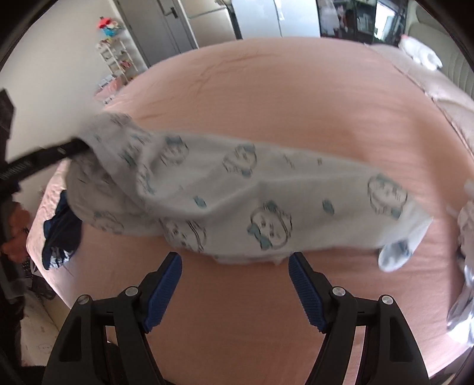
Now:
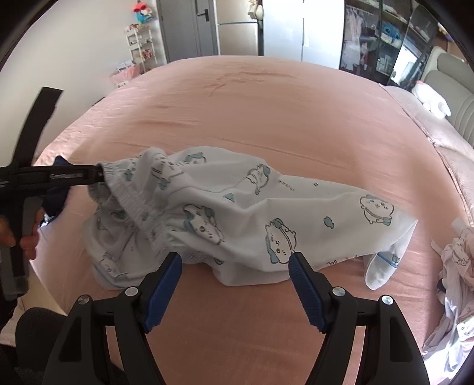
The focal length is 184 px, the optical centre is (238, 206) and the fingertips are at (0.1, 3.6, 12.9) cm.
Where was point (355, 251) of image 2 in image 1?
[359, 241]
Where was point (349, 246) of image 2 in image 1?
[352, 235]
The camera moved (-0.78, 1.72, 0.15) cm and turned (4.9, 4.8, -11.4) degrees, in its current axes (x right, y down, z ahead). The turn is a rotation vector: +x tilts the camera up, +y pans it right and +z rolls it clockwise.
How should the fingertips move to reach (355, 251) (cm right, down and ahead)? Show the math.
Match in image 1: (359, 241)
Lens distortion: too large to triangulate
Estimated depth ≈ 13.7 cm
Right of the camera ≈ 10.5 cm
Down from the camera ≈ 4.0 cm
From the fingertips = (right, down, depth) - fingertips = (10.5, 4.0, 13.7) - (0.1, 3.6, 12.9) = (10.4, 0.4, 0.8) cm
Would the fingertips close on that exact spot? no
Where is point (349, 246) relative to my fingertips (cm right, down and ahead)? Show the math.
Match in image 1: (352, 235)
Lens distortion: too large to triangulate
Estimated depth ≈ 14.1 cm
Right of the camera ≈ 10.0 cm
Down from the camera ≈ 3.6 cm
From the fingertips = (right, down, depth) - fingertips = (10.0, 3.6, 14.1) - (0.1, 3.6, 12.9) = (9.9, 0.0, 1.2) cm
Would the fingertips close on that exact spot? no
